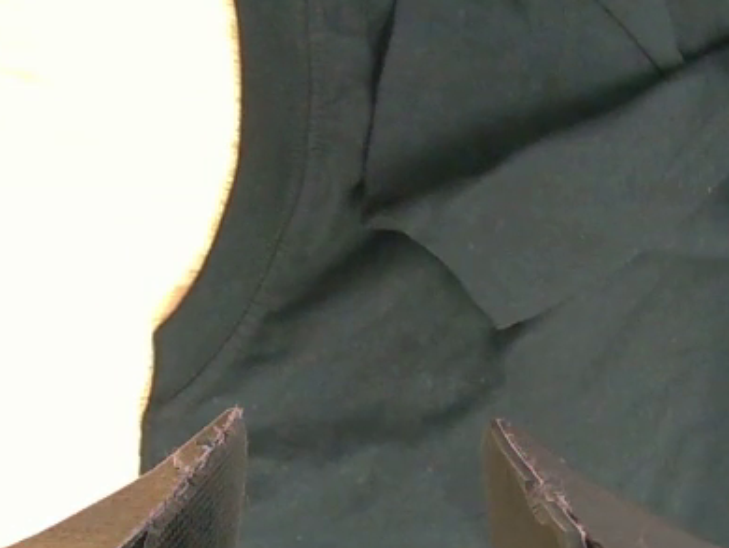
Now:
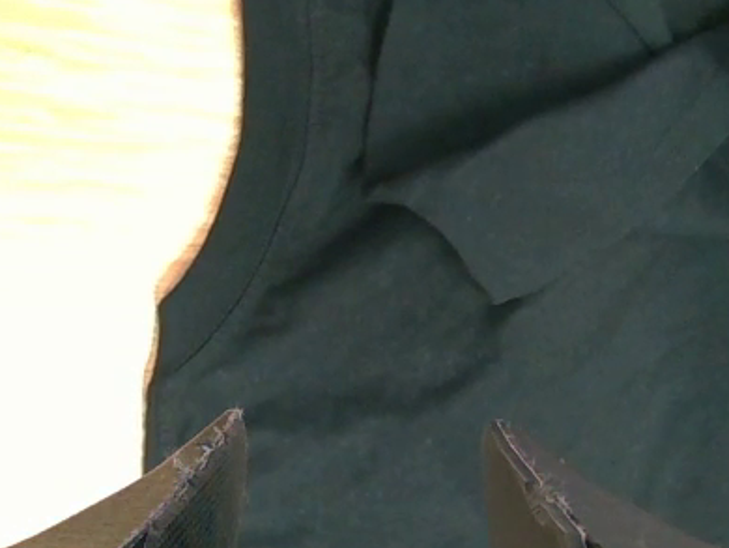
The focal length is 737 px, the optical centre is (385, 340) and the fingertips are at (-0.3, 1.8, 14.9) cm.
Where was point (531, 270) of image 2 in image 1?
[535, 294]
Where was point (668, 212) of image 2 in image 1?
[678, 234]
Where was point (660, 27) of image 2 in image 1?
[671, 46]
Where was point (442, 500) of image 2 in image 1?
[443, 526]
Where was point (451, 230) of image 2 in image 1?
[452, 257]
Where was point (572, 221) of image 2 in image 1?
[578, 246]
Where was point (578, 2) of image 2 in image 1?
[586, 23]
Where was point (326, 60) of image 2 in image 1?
[325, 84]
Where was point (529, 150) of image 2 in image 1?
[534, 174]
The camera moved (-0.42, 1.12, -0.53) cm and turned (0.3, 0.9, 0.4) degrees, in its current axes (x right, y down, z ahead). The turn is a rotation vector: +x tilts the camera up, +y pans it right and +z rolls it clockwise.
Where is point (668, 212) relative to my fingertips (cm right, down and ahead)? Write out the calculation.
Match in image 1: (678, 234)
Lens distortion: small
Without the rotation = (678, 234) rotated by (-0.3, -0.9, -0.4) degrees = (664, 237)
Disparity in y = 237 - 212 = 25 px
Pixels from centre = 237 - 340 = -103 px
Depth = (focal length * move down - pixels from centre * move ahead) / disparity = (737 * 1.12 - (-103) * (-0.53)) / 25 = (825.44 - 54.59) / 25 = 770.85 / 25 = 30.8 cm
Right of the camera = (x - centre x) * depth / focal length = (668 - 385) * 30.8 / 737 = 11.8 cm
Down from the camera = (y - centre y) * depth / focal length = (212 - 340) * 30.8 / 737 = -5.3 cm
Offset = (right, down, depth) - fingertips = (11.8, -5.3, 30.8) - (-0.3, 1.8, 14.9) = (12.1, -7.1, 15.9) cm
Between the fingers? no
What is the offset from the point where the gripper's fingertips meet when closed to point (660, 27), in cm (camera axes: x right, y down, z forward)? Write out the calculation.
Match in image 1: (671, 46)
Lens distortion: small
Without the rotation = (671, 46) rotated by (-0.3, -0.9, -0.4) degrees = (655, 50)
Disparity in y = 50 - 27 = 23 px
Pixels from centre = 50 - 340 = -290 px
Depth = (focal length * move down - pixels from centre * move ahead) / disparity = (737 * 1.12 - (-290) * (-0.53)) / 23 = (825.44 - 153.7) / 23 = 671.74 / 23 = 29.2 cm
Right of the camera ≈ 11.1 cm
Down from the camera ≈ -12.6 cm
Offset = (right, down, depth) - fingertips = (11.1, -12.6, 29.2) - (-0.3, 1.8, 14.9) = (11.4, -14.4, 14.3) cm
Between the fingers? no
